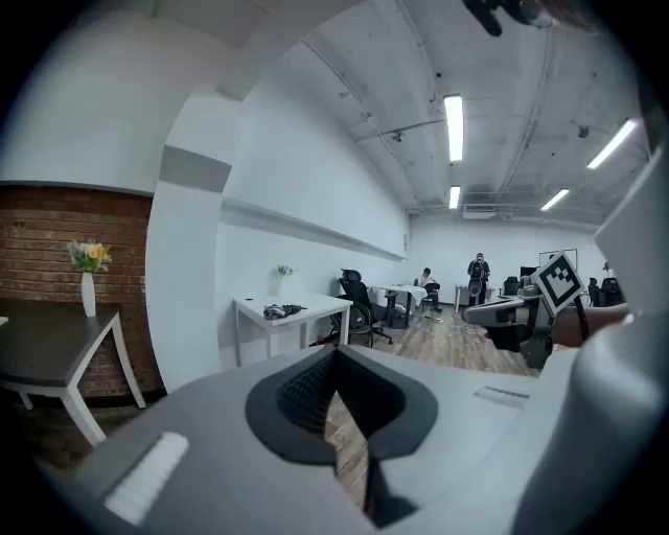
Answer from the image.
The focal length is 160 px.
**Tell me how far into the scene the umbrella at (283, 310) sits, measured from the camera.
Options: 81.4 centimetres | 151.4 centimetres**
81.4 centimetres

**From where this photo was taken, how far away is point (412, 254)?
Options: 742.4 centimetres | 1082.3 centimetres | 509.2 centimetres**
509.2 centimetres

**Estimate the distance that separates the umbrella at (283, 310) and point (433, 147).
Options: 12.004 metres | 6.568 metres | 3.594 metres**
3.594 metres

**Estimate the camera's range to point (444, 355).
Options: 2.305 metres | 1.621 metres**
1.621 metres

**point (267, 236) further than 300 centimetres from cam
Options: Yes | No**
No

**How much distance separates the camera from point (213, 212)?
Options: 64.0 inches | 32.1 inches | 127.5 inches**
32.1 inches

